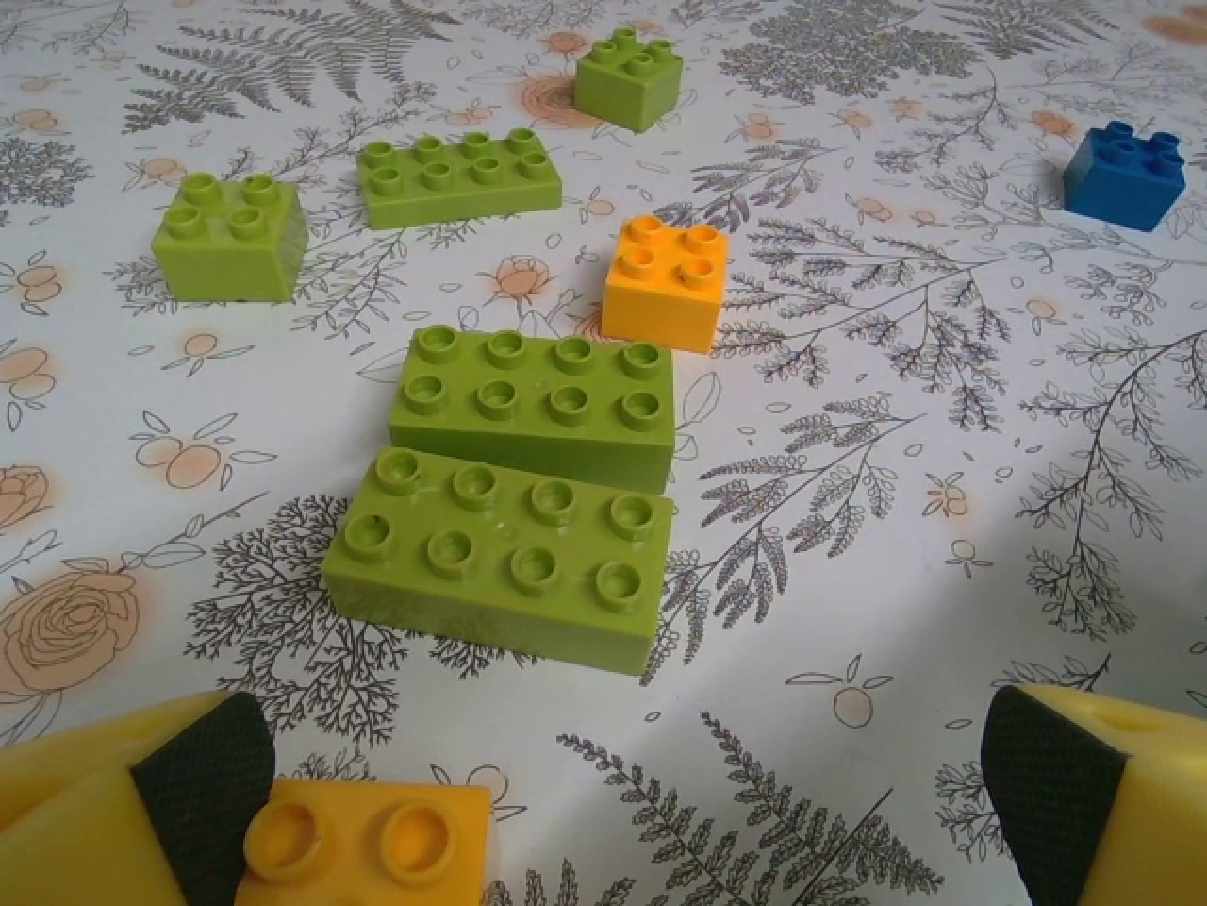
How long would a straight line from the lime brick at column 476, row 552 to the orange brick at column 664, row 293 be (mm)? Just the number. 94
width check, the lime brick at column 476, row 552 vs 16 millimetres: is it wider Yes.
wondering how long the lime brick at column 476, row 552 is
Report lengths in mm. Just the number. 61
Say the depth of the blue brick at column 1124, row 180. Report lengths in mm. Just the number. 262
